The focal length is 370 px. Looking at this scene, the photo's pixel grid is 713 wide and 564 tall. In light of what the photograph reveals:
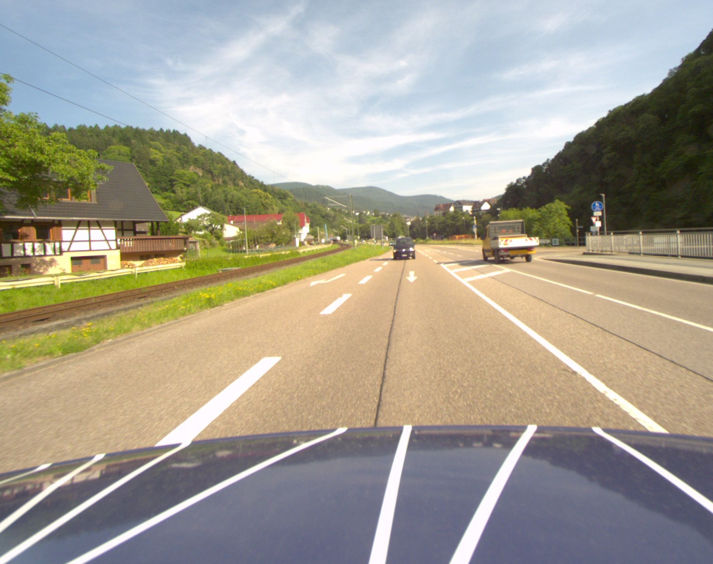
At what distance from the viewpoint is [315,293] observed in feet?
42.4

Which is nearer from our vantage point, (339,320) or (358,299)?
(339,320)

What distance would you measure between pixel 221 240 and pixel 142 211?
52178 mm

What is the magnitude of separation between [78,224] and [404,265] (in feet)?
77.4

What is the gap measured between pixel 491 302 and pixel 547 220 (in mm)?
51029

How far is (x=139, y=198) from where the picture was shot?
3362 centimetres

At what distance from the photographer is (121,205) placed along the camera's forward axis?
3191 centimetres

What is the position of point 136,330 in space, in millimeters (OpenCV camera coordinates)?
(-4111, 878, 7938)

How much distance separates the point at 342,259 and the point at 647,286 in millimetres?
19847

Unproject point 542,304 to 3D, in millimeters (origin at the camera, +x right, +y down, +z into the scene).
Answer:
(4466, 544, 8293)

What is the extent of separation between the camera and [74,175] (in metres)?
20.3

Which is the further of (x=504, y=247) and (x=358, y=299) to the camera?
(x=504, y=247)

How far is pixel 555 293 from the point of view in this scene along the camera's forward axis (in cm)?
961

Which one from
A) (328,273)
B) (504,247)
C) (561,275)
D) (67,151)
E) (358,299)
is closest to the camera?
(358,299)

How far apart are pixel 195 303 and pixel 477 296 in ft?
24.5

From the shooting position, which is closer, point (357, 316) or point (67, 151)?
point (357, 316)

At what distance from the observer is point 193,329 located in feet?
27.4

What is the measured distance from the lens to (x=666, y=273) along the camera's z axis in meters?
10.6

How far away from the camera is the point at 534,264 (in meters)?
18.1

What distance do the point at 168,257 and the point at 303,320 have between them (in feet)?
102

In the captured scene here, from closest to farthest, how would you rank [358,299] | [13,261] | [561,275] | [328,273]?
1. [358,299]
2. [561,275]
3. [328,273]
4. [13,261]

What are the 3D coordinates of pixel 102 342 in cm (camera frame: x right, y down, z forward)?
(-419, 97, 710)

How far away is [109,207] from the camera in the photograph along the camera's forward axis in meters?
31.1
